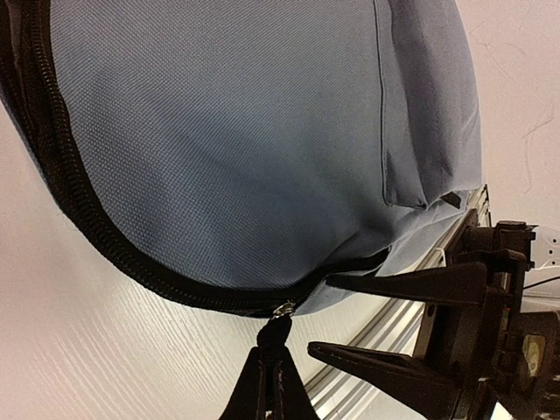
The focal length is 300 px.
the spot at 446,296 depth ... 0.12 metres
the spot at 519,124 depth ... 0.46 metres
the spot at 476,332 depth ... 0.11 metres
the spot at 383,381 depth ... 0.12 metres
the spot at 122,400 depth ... 0.16 metres
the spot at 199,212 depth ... 0.11 metres
